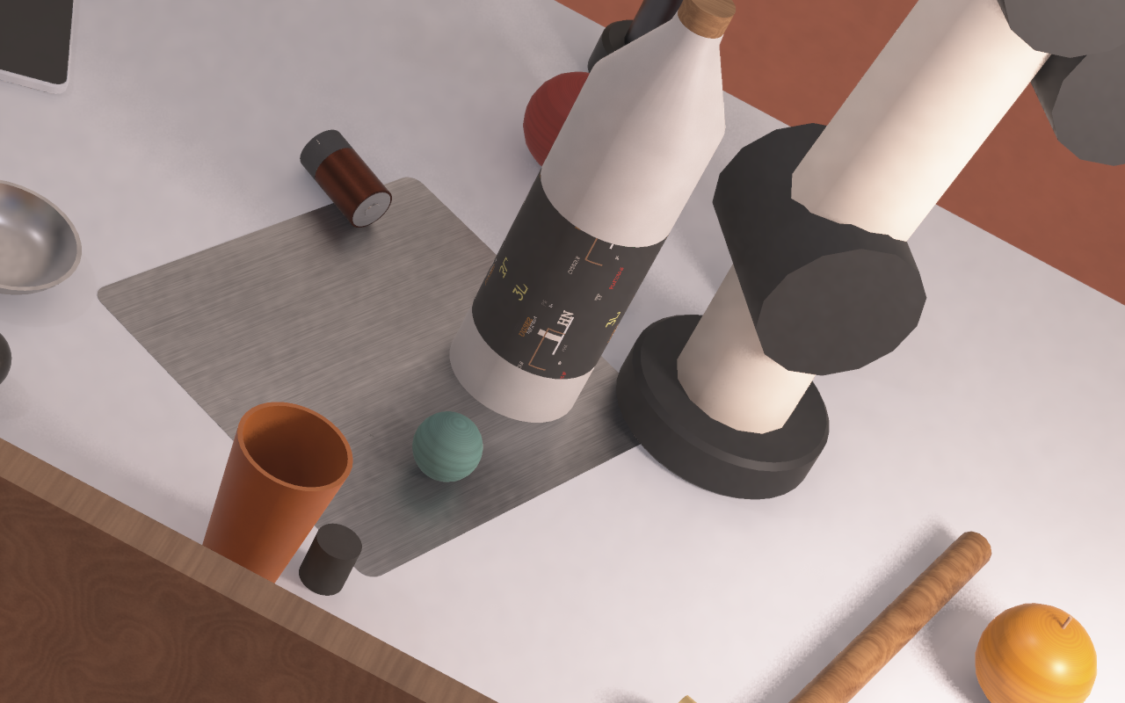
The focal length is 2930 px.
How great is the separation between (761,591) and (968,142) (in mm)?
311

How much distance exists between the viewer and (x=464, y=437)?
1.759 metres

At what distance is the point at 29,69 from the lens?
1.901 metres

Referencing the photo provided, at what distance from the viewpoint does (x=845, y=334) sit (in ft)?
5.923

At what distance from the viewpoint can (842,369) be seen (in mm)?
1828

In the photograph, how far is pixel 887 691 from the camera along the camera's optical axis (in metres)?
1.807

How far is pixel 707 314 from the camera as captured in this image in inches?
73.60

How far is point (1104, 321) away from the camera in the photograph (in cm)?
220.2

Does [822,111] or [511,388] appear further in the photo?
[822,111]

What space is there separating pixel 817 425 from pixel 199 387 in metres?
0.415

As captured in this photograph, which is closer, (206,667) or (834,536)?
(206,667)

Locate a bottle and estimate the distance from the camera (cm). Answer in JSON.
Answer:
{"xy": [596, 217], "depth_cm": 174.9}

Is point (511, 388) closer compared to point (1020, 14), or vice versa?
point (1020, 14)

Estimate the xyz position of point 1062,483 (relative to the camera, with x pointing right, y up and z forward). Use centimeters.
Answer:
(34.7, -9.2, 203.3)

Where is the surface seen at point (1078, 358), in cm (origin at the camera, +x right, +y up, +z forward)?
(37.9, -0.5, 215.3)

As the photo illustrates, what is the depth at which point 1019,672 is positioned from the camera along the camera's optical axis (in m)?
1.792

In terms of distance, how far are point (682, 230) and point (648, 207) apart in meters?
0.331

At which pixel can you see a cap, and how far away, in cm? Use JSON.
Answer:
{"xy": [330, 559], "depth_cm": 165.7}

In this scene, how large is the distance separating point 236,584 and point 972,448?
91.0 centimetres
